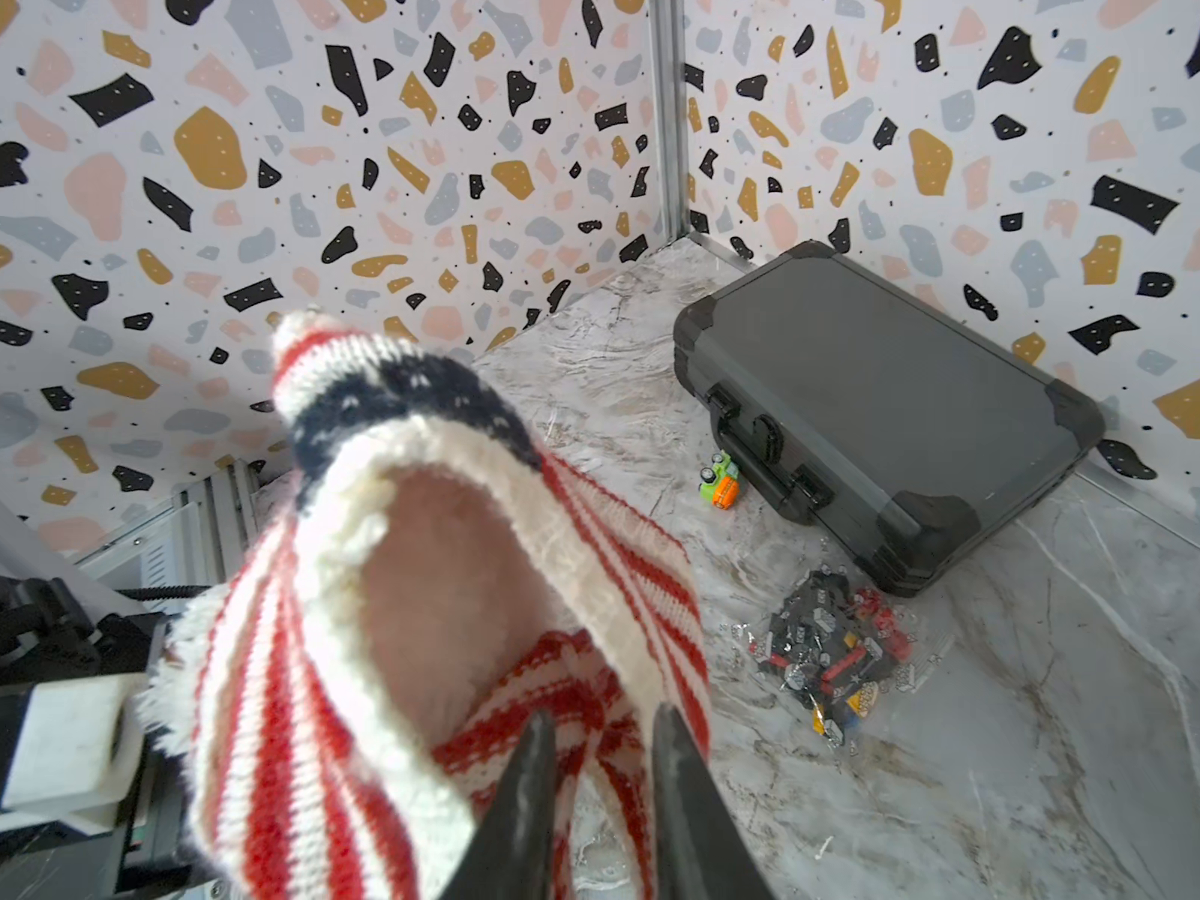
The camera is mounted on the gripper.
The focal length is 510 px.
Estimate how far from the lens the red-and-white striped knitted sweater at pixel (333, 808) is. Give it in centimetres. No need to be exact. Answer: 9 cm
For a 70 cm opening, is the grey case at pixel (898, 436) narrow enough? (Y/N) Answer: Y
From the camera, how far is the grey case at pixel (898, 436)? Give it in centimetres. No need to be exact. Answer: 42 cm
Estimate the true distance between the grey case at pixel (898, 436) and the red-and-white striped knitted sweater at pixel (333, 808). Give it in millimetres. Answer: 441 mm
